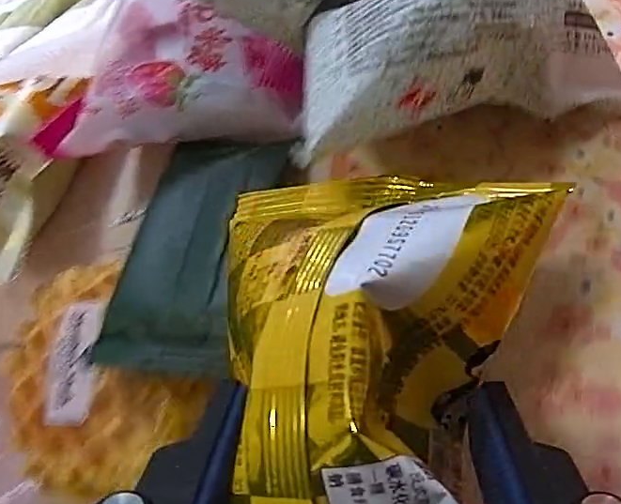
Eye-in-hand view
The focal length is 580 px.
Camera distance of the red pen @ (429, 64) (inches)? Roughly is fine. I don't see the red pen anywhere in the frame.
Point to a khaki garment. I can't see the khaki garment here.
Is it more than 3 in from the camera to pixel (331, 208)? yep
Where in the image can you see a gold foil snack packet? (384, 363)
